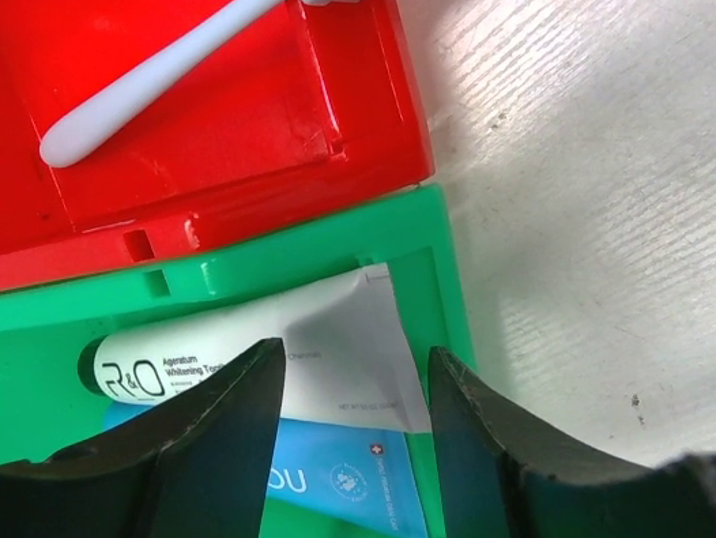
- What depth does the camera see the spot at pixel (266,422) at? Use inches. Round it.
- 5 in.
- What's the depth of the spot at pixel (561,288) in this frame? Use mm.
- Depth: 167 mm.
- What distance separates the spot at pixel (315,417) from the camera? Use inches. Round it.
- Depth: 6 in.
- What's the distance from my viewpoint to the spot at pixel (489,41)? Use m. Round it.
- I'd estimate 0.15 m.
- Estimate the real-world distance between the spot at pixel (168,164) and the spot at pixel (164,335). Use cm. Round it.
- It's about 6 cm.
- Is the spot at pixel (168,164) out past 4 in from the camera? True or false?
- True
